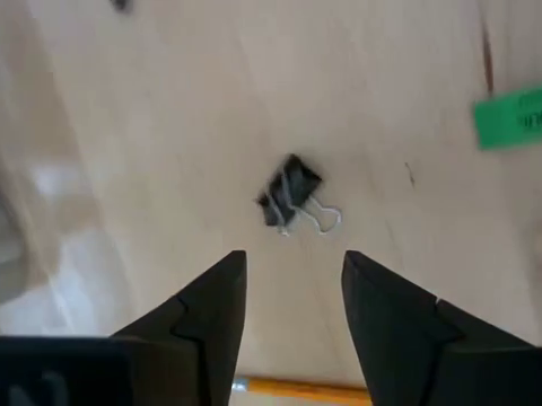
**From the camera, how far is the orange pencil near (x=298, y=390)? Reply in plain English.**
Somewhere near 20.6 cm.

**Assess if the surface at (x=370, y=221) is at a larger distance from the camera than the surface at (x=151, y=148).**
no

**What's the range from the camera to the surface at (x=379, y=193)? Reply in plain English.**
I'd estimate 16.8 cm.

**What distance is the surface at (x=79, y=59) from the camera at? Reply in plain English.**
About 22.3 cm from the camera.

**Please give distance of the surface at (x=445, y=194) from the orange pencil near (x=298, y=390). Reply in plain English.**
It comes to 13.5 cm.

